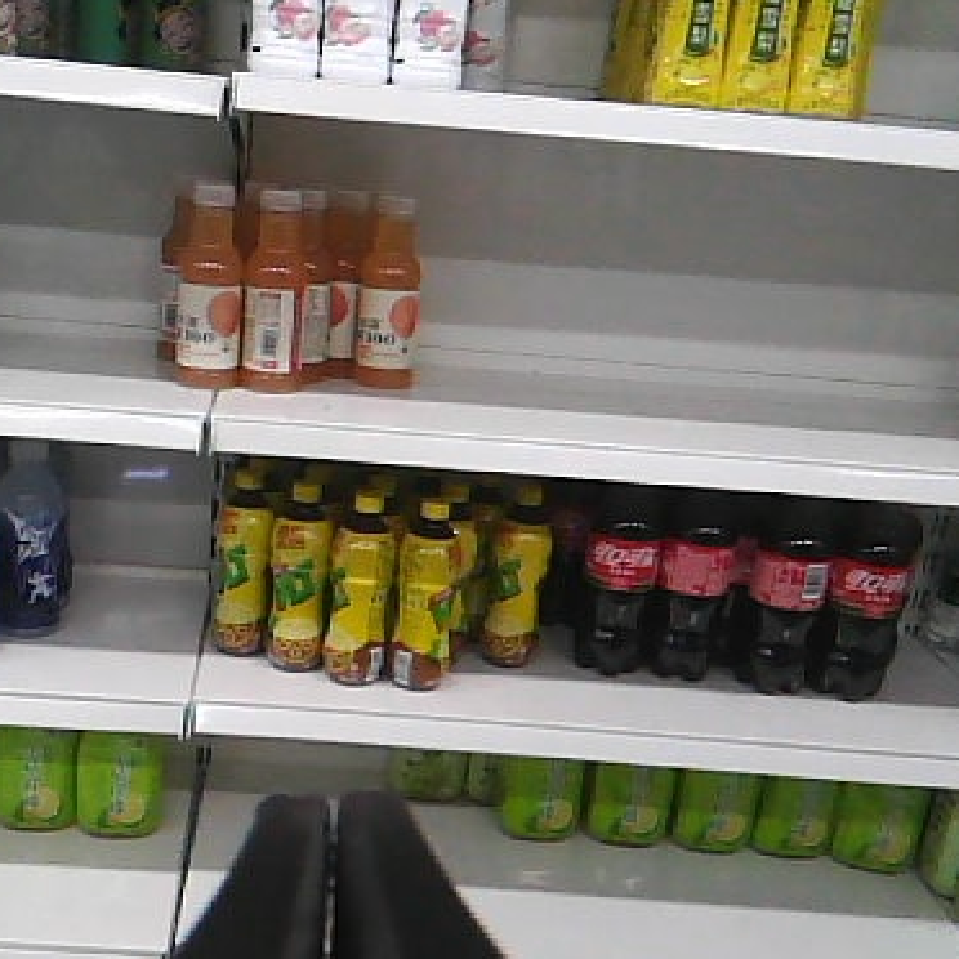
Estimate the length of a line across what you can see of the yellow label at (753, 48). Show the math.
Real size ≈ 5.6 cm
Edges: (727, 45), (788, 52)
Size in pixels = √((788 − 727)² + (52 − 45)²) = 61 px
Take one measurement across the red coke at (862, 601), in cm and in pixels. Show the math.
Real size ≈ 8.0 cm
Edges: (828, 591), (900, 612)
Size in pixels = √((900 − 828)² + (612 − 591)²) = 75 px
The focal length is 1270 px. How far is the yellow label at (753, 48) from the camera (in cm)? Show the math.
Depth = focal length × real size / size in pixels = 1270 × 5.6 / 61 = 116.6 cm
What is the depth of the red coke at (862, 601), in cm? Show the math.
Depth = focal length × real size / size in pixels = 1270 × 8.0 / 75 = 135.5 cm
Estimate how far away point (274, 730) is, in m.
1.300
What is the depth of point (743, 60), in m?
1.164
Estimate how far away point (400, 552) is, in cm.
131.6
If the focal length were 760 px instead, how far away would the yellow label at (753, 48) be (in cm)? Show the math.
Depth = focal length × real size / size in pixels = 760 × 5.6 / 61 = 69.8 cm
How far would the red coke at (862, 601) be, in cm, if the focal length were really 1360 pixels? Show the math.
Depth = focal length × real size / size in pixels = 1360 × 8.0 / 75 = 145.1 cm
